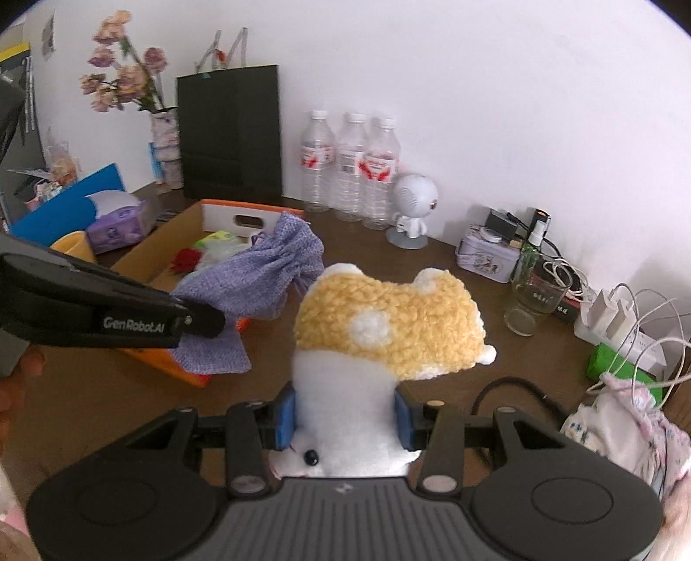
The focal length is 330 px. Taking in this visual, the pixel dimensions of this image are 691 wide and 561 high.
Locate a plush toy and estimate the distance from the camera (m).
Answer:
(385, 324), 0.130 m

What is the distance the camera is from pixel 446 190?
0.580 meters

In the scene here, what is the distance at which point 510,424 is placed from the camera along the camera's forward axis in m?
0.074

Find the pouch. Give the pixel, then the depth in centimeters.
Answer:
(258, 280), 18.0 centimeters

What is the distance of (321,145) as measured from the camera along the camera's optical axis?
60.4cm

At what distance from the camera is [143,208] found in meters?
0.575

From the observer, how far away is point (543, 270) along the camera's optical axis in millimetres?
431

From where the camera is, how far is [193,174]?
710mm

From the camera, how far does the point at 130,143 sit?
0.996m

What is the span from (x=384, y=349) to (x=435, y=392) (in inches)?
10.34

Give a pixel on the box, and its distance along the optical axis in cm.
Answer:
[188, 223], 55.8 cm

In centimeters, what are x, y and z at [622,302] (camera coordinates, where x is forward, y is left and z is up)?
(38.1, -44.2, -2.1)

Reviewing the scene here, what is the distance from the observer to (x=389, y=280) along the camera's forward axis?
520mm

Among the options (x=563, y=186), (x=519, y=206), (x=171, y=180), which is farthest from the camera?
(x=171, y=180)

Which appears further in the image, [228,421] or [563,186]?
[563,186]

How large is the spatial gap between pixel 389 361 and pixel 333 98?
1.975ft

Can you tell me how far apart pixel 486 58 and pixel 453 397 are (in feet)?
1.713

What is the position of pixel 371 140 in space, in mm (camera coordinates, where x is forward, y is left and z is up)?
(570, -47, 265)

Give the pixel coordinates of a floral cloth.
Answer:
(626, 429)

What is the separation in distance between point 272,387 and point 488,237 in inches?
16.56

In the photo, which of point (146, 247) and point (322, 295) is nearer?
point (322, 295)
